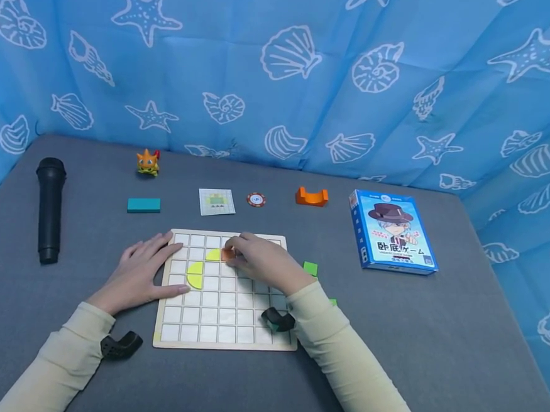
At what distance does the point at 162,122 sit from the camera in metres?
0.606

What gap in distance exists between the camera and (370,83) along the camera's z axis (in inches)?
21.08

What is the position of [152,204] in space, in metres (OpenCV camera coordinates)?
(-0.239, -0.002, 0.558)

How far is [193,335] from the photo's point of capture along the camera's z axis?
17.66 inches

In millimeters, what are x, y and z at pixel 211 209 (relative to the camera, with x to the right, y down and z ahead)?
(-129, 7, 597)

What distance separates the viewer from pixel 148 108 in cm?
56.4

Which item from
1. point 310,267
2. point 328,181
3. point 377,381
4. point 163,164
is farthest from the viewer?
point 328,181

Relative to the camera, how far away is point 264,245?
471 millimetres

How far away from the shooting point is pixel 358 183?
742mm

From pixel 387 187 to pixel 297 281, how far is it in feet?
1.373

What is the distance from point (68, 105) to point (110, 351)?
1.783ft

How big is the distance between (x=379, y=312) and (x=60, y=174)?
0.659 metres

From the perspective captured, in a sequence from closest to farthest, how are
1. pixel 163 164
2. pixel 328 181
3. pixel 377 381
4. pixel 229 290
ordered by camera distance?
pixel 377 381 < pixel 229 290 < pixel 163 164 < pixel 328 181

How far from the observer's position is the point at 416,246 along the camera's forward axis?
0.615 m

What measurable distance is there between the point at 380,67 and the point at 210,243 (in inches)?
17.39

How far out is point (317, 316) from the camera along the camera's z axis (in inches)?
16.11

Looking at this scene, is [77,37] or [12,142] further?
[12,142]

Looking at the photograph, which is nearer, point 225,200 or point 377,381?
point 377,381

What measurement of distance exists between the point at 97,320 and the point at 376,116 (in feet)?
1.990

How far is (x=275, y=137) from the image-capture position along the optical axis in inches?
25.10

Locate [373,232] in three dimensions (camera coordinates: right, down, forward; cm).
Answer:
(18.9, 5.7, 61.6)

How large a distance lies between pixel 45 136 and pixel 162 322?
0.554 meters

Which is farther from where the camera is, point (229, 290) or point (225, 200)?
point (225, 200)
